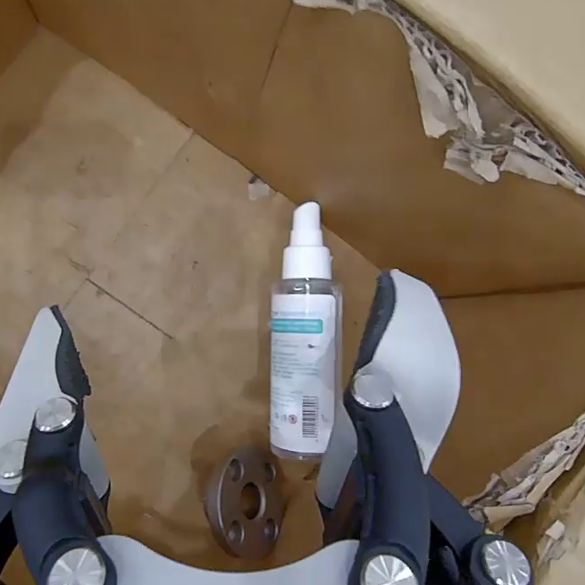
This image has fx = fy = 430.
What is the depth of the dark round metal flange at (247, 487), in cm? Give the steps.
Physical size ≈ 5.7 cm
Endpoints: (234, 556), (255, 447)
Size in the image = √((255 - 234)² + (556 - 447)²) = 111 px
Depth = focal length · physical size / size in the image = 430 · 5.7 / 111 = 22.1 cm
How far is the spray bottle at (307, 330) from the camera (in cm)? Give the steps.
Physical size ≈ 3.8 cm
Endpoints: (270, 330), (341, 331)
Size in the image = √((341 - 270)² + (331 - 330)²) = 71 px
Depth = focal length · physical size / size in the image = 430 · 3.8 / 71 = 23.0 cm
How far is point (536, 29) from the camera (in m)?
0.120
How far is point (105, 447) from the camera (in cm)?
24.7
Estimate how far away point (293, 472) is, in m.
0.251
